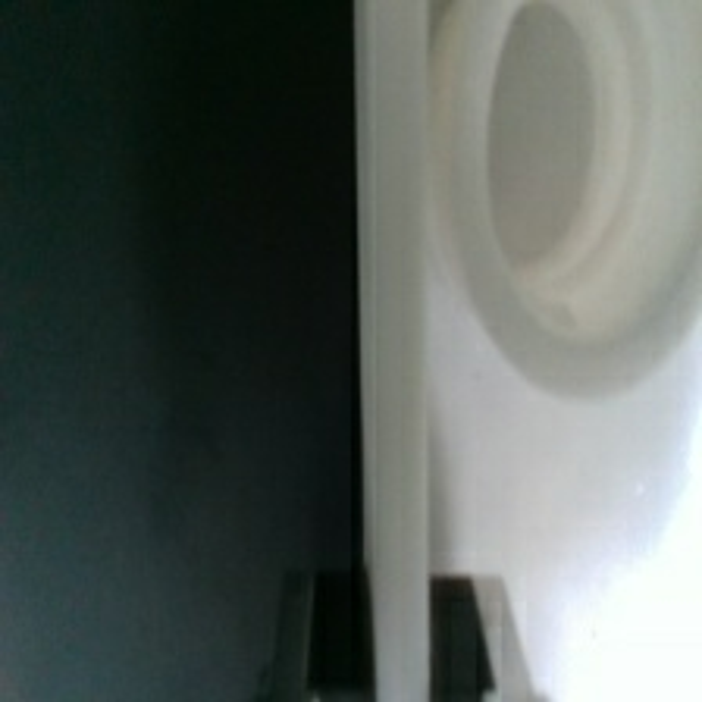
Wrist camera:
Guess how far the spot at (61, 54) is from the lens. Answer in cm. Maybe 8.0 cm.
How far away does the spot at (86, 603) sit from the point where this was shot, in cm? The spot at (86, 603) sits about 9.3 cm away.
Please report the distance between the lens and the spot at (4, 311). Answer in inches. Estimated at 3.3 in.
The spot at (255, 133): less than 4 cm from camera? No.
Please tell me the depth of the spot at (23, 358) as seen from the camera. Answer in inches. The spot at (23, 358) sits about 3.4 in away.
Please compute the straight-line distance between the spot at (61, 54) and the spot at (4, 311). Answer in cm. Around 2.7 cm, point to point.
